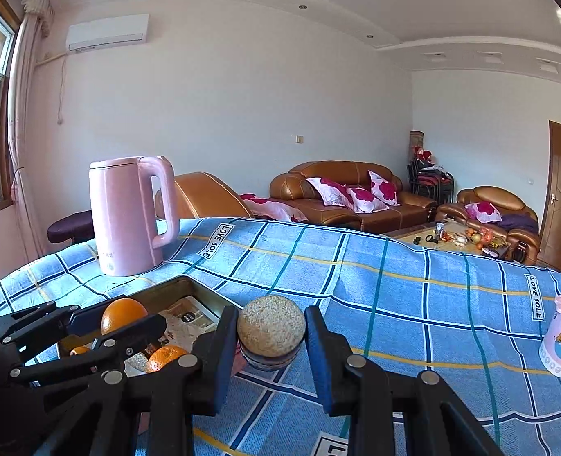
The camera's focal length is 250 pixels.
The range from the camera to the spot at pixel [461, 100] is 2.93 m.
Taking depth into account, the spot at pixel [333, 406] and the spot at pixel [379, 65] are 4.39 m apart.
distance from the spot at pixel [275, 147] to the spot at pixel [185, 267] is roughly 2.43 m
